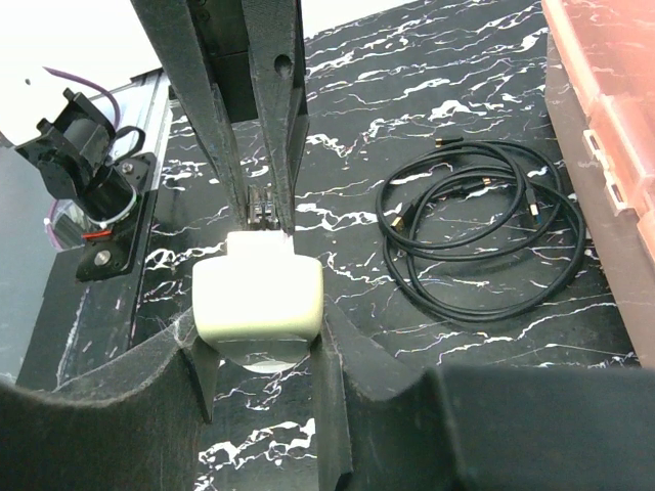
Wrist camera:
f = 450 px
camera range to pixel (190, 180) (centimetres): 53.6
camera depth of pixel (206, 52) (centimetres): 19.3
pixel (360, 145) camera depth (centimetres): 50.0
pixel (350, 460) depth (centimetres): 7.1
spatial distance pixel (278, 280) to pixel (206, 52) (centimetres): 13.2
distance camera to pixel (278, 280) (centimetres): 11.2
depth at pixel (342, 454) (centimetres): 8.0
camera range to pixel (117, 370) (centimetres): 8.0
